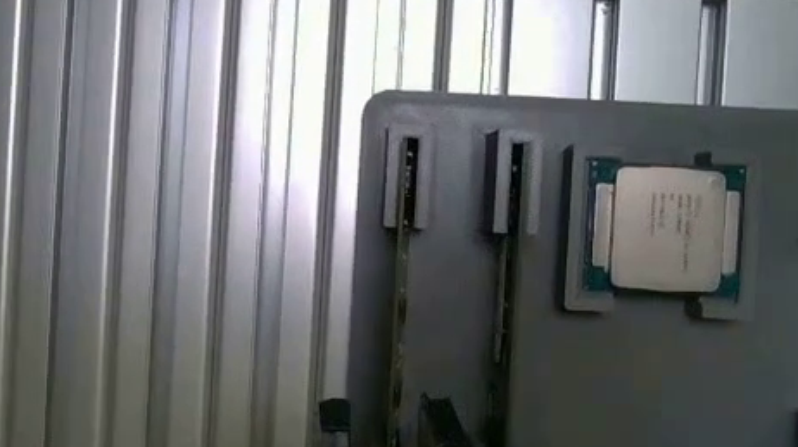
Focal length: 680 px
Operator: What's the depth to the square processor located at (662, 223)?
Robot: The camera is 229 millimetres from the square processor located at (662, 223).
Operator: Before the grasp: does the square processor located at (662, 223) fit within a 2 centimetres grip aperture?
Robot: nope
